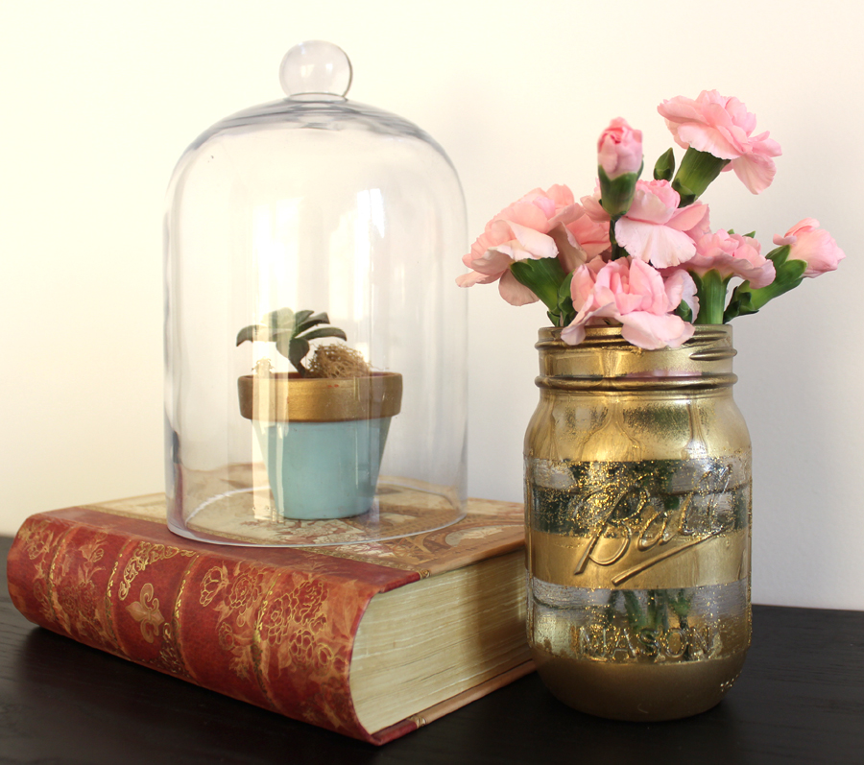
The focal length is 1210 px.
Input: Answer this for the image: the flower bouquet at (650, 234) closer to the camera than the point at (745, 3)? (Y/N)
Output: Y
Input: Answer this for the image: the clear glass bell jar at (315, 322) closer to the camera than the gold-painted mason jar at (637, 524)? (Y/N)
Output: N
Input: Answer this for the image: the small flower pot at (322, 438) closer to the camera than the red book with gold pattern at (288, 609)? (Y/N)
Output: N
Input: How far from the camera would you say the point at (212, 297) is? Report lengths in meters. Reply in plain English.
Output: The estimated depth of the point at (212, 297) from the camera is 0.504 meters.
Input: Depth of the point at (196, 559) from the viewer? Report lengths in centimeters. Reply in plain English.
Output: The point at (196, 559) is at a depth of 43.1 centimeters.
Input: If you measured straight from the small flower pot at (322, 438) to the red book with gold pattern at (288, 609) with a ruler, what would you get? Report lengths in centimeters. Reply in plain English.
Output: The 3D distance between the small flower pot at (322, 438) and the red book with gold pattern at (288, 609) comes to 9.7 centimeters.
